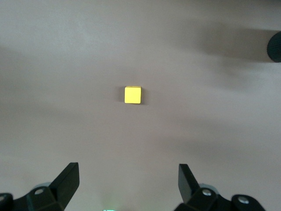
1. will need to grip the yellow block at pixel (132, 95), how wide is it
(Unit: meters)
0.053
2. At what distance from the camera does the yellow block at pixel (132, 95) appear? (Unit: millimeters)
530
